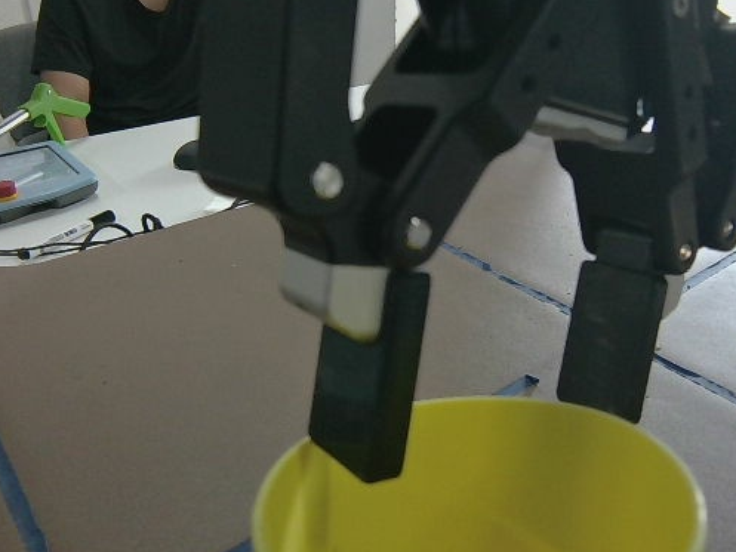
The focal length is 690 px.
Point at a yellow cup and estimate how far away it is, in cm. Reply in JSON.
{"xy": [517, 492], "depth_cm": 15.1}
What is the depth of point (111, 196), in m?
1.019
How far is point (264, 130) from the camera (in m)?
0.109
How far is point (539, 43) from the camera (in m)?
0.127
